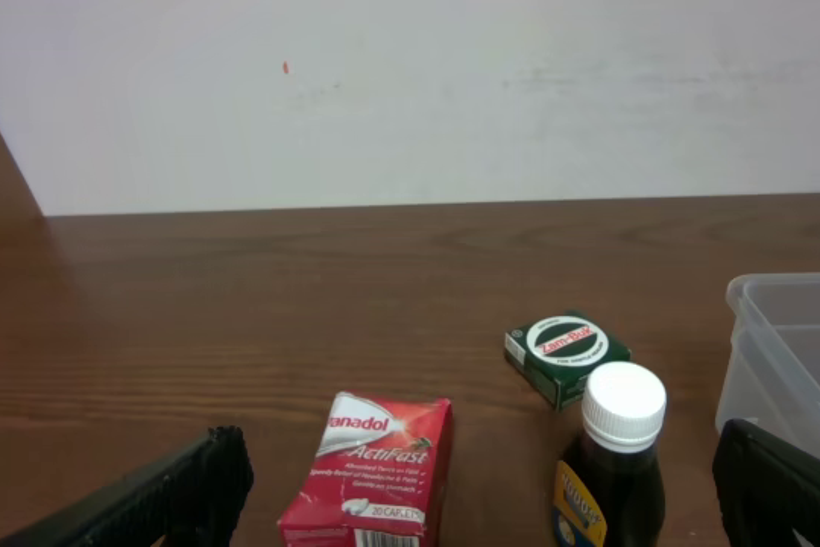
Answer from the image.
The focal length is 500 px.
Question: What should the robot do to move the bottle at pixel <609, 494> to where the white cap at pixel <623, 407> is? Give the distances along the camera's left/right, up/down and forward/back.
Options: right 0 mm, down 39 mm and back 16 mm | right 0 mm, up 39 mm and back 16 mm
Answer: right 0 mm, up 39 mm and back 16 mm

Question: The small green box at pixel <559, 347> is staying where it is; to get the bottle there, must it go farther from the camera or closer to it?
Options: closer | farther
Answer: farther

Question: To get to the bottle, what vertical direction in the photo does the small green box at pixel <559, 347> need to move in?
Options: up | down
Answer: down

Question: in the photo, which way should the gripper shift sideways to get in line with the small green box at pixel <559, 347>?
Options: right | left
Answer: right

